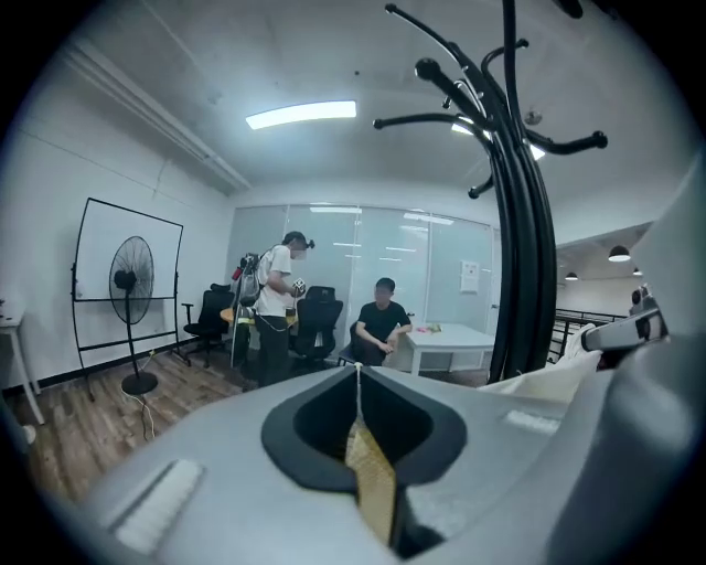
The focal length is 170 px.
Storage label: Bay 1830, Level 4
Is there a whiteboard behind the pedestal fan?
Yes, there is.
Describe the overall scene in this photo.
A wide, fisheye view shows an office-like room with a wood-look floor, white walls and frosted glass panels. One person stands holding a small object while another sits beside a white table. A black stand with curved arms rises on the right, and grey gripper parts fill the foreground.
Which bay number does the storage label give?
The label gives bay 1830.
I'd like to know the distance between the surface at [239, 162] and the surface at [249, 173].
0.32 m
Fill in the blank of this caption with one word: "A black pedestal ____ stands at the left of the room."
Fan
